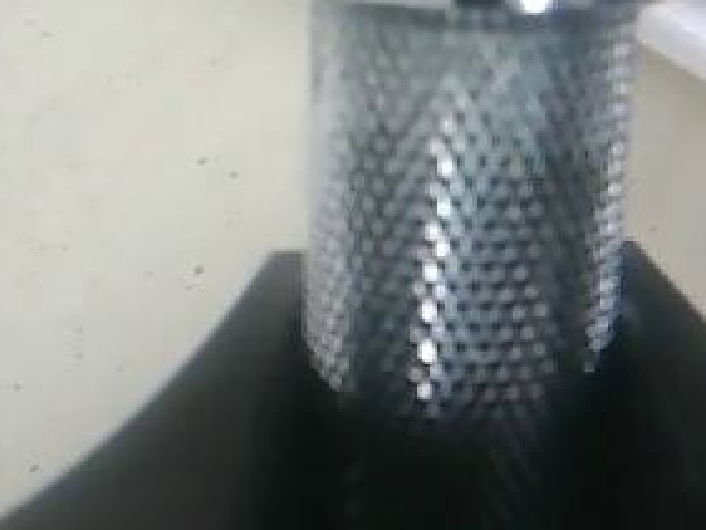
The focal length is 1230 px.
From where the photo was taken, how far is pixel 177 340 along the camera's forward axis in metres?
0.230

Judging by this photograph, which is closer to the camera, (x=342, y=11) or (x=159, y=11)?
(x=342, y=11)

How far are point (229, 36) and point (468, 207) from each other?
163 millimetres

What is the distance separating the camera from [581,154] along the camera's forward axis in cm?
9.1

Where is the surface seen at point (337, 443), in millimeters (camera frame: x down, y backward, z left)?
(14, -99, 1)

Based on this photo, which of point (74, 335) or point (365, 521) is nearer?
point (365, 521)

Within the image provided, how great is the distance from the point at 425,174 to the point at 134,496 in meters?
0.029

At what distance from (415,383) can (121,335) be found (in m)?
0.146

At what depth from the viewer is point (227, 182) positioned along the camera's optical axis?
0.774 feet

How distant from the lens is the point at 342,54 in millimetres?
90

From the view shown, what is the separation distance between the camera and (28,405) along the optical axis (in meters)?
0.233

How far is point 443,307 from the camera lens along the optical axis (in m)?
0.092

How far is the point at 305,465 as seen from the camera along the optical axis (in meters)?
0.099

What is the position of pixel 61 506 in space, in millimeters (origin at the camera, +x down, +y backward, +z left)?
(14, -80, 18)

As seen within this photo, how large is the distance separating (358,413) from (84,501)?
0.079ft

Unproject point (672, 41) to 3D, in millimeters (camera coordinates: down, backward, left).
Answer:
(-41, -225, -60)

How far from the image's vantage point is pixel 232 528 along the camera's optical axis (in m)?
0.075

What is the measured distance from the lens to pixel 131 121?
0.796 ft

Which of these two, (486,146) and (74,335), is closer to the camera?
(486,146)

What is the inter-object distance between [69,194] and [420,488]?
159mm
